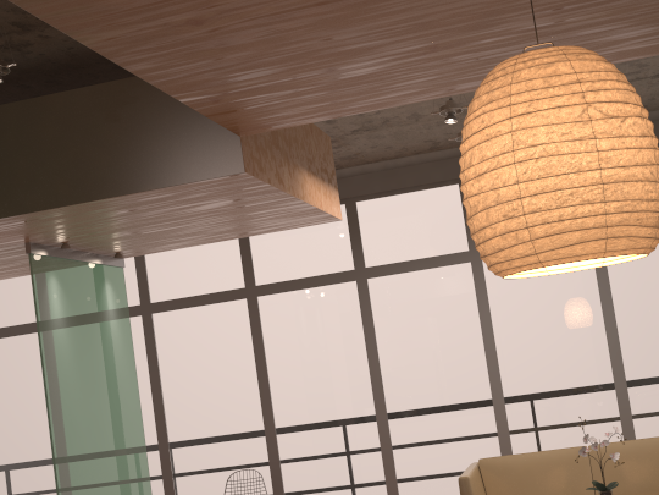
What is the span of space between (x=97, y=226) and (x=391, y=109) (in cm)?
250

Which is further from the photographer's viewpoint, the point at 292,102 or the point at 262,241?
the point at 262,241

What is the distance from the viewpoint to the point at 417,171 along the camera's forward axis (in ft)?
30.9

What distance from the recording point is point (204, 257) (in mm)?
9832

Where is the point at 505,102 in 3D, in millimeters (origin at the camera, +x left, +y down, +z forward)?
(-347, -285, 2123)

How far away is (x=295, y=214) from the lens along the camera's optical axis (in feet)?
21.9

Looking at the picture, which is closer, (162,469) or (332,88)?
(332,88)

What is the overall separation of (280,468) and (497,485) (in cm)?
236

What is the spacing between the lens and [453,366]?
9242 millimetres

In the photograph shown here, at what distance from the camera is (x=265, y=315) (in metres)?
9.66

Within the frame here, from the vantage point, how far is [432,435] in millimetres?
9231

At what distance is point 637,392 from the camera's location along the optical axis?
8.87m

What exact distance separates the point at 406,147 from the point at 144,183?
414cm

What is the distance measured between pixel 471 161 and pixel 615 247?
334 mm

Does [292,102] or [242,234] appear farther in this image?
[242,234]

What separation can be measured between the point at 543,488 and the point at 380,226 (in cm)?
282

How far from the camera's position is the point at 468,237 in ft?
30.5

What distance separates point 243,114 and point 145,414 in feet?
18.6

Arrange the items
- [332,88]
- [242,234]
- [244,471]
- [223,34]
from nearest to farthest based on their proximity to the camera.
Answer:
[223,34] < [332,88] < [242,234] < [244,471]

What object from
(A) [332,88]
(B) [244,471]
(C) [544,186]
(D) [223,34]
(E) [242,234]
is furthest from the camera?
(B) [244,471]

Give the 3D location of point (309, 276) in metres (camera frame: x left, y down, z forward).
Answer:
(0.18, 0.26, 9.60)

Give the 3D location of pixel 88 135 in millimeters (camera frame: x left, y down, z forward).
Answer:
(1193, -555, 5357)

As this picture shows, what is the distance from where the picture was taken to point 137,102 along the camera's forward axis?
5311mm
